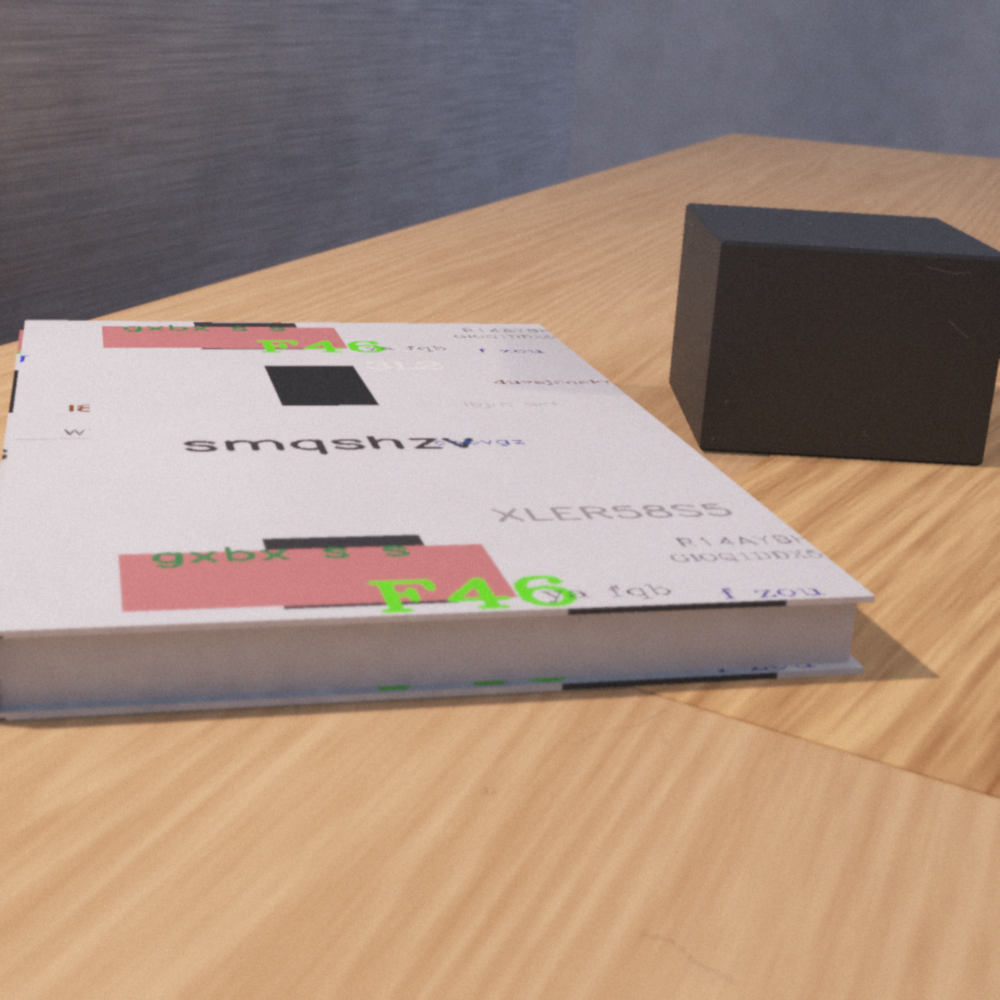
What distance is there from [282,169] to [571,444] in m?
0.50

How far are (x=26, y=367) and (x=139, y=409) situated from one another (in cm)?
3.8

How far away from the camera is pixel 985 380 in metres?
0.33

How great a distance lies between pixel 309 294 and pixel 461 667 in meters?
0.27

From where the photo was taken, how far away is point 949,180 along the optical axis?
88.0 cm

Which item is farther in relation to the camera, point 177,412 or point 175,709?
point 177,412

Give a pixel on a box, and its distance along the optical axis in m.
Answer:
(835, 335), 0.326 m

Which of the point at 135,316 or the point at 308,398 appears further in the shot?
the point at 135,316

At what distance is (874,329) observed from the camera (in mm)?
325

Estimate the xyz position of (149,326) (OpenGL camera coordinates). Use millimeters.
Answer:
(-79, 39, -359)

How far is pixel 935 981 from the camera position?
6.24 inches

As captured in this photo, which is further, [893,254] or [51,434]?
[893,254]

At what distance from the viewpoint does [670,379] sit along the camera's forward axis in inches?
15.10

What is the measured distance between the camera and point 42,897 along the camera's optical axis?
6.41 inches

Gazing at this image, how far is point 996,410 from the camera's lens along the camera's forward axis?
0.38m

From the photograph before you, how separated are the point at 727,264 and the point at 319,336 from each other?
0.10 metres

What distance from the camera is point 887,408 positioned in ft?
1.08

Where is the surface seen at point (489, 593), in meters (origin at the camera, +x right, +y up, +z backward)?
(-0.001, -0.013, -0.217)
